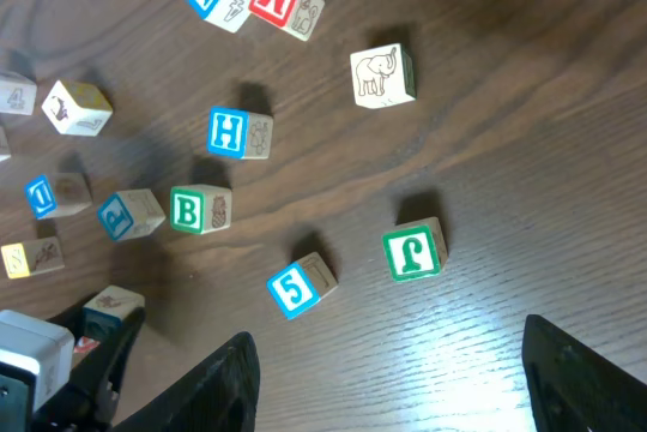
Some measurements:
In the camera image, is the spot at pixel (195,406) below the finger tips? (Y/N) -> Y
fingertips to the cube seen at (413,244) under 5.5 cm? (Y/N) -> N
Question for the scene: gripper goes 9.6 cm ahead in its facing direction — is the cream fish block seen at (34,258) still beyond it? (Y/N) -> Y
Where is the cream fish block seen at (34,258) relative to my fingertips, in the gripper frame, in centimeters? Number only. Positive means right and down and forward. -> [-30.8, 10.8, 22.3]
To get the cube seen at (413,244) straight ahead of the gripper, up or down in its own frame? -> down
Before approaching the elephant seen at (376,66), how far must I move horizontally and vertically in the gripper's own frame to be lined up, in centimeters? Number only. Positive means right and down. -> [-0.1, -5.6]
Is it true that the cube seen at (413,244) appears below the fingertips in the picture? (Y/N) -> N
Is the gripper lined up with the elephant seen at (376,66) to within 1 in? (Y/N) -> N
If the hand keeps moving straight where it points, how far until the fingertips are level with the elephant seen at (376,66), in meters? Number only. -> 0.163
